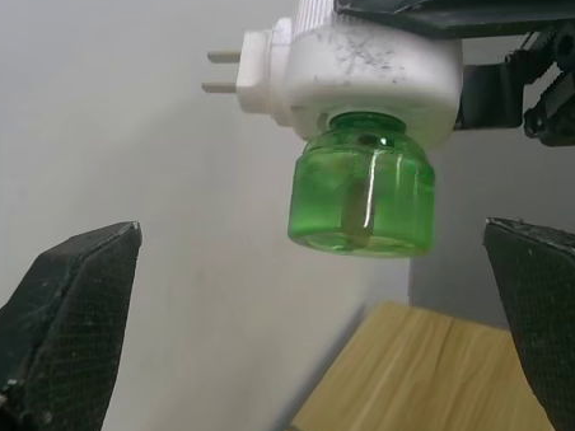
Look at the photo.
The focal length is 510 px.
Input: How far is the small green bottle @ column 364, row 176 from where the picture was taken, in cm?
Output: Approx. 12.5 centimeters.
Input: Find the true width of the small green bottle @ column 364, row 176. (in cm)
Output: Approx. 3.6 centimeters.
